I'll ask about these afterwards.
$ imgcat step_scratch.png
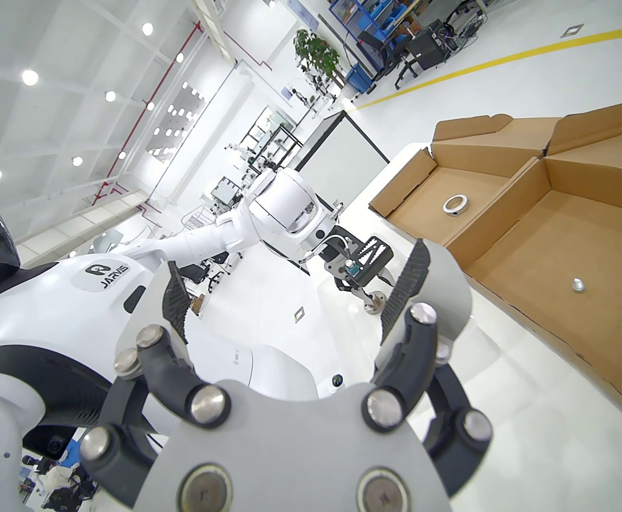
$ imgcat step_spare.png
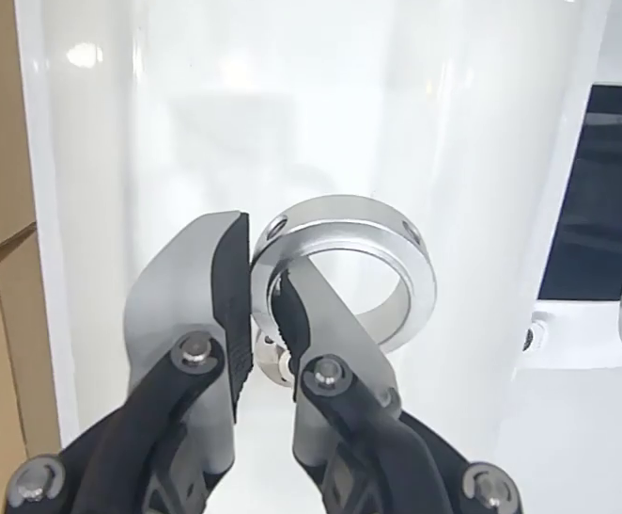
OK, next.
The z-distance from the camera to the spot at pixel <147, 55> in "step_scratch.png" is 14 ft.
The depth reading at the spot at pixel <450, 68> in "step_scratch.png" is 8 ft.
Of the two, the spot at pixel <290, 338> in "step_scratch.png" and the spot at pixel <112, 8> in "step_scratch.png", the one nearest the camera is the spot at pixel <290, 338> in "step_scratch.png".
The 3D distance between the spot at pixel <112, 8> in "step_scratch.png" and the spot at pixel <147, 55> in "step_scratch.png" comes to 4 ft.
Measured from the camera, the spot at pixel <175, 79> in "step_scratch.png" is 16 ft away.
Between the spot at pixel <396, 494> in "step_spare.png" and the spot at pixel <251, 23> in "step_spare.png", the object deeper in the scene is the spot at pixel <251, 23> in "step_spare.png".
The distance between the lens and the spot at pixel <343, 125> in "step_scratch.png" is 3 ft.
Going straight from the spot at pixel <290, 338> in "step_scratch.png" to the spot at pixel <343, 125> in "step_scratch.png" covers 5 ft.
